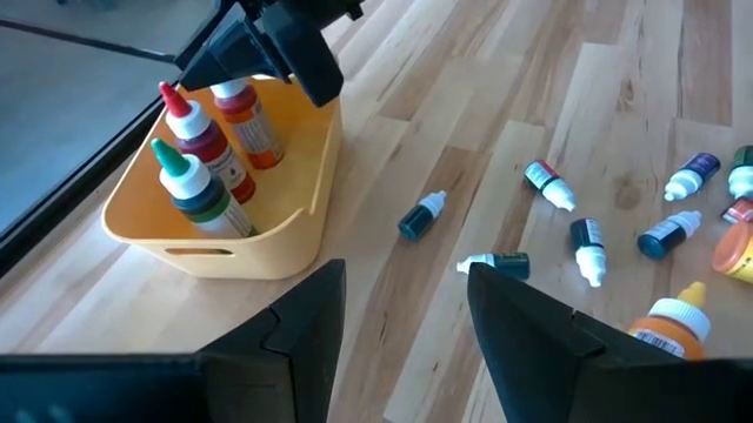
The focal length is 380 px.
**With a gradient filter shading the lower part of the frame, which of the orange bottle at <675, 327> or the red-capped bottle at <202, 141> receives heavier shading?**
the orange bottle

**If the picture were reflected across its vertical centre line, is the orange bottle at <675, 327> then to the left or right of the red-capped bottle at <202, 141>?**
left

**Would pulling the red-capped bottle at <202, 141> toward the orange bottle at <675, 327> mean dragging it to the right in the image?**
yes

